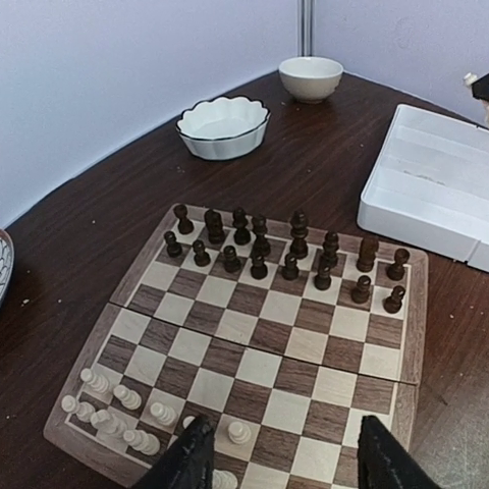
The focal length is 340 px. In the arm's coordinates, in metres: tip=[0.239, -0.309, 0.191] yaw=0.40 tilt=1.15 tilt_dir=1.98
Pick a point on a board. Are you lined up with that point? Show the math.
Board: pixel (279, 356)
Where the gripper would land if lowered vertically: (291, 473)
Offset right in the image ≈ -0.010 m
Offset up in the image ≈ 0.093 m
Image right, in the arm's axes = (cos(yaw), sin(yaw)) = (cos(0.40), sin(0.40)) = (0.921, 0.389)
Image up, in the arm's axes = (-sin(yaw), cos(yaw)) = (-0.389, 0.921)
Move = offset right × image right + offset up × image up = -0.010 × (0.921, 0.389) + 0.093 × (-0.389, 0.921) = (-0.045, 0.082) m
Goal = tip + move = (0.239, -0.309) + (-0.045, 0.082) = (0.194, -0.227) m
Distance to move = √((-0.045)² + 0.082²) = 0.094 m
Lined up (within 0.02 m)? 0.094 ≥ 0.02, so no
